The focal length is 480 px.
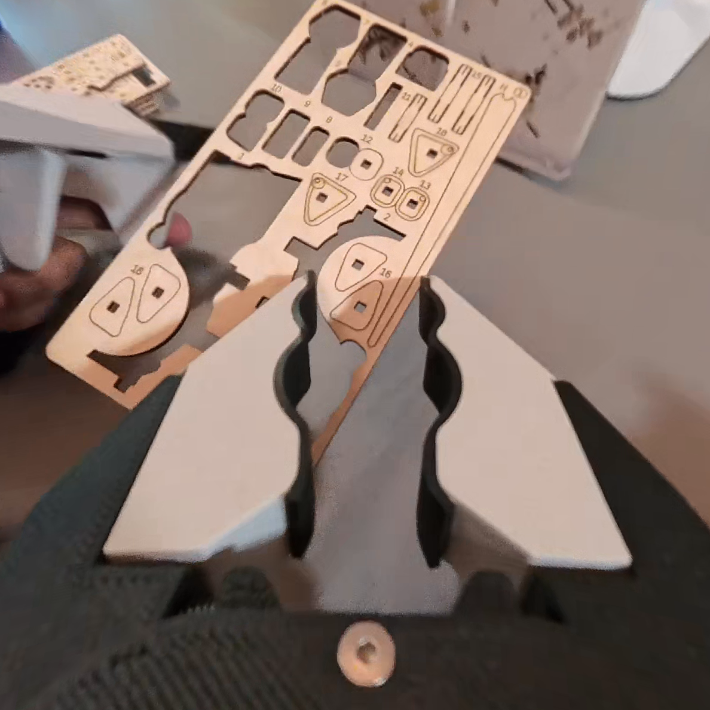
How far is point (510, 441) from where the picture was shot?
0.263 ft

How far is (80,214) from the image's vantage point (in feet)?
0.734

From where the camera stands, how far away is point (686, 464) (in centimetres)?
17.7

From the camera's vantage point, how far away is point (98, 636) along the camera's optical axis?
58 millimetres

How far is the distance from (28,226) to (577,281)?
0.727 feet

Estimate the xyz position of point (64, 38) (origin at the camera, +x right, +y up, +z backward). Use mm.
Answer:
(-241, 266, -387)

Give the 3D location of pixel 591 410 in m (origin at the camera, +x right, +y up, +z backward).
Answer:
(0.042, -0.009, -0.086)

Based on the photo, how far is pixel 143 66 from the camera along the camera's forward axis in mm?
331

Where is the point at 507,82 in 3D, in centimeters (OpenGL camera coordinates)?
(5.5, 10.0, -16.5)

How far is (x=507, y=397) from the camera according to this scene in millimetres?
88

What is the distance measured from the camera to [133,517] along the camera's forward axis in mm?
70

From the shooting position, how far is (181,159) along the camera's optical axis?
0.674 ft

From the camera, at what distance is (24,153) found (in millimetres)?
155

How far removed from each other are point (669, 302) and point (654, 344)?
2.4 centimetres
